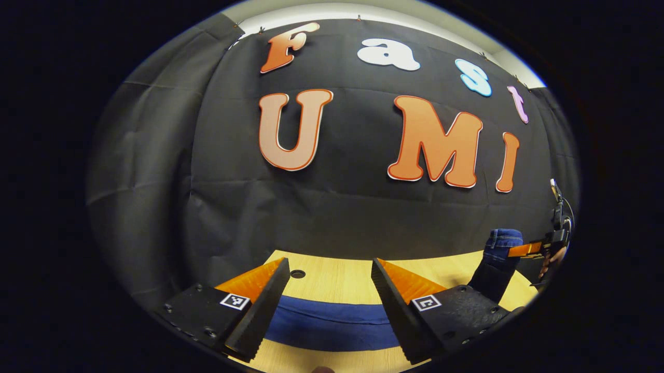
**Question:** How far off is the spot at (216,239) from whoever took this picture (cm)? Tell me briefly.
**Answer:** The depth is 63 cm.

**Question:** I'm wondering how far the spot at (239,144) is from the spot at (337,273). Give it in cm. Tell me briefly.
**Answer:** Straight line: 74 cm.

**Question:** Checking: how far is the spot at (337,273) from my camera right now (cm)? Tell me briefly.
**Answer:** Looks like 62 cm.

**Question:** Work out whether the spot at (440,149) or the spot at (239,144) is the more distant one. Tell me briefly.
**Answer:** The spot at (239,144), it's more distant.

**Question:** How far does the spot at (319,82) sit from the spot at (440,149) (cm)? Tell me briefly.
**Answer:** I'd say 52 cm.

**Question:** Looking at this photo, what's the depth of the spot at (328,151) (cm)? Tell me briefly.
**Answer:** Its depth is about 56 cm.

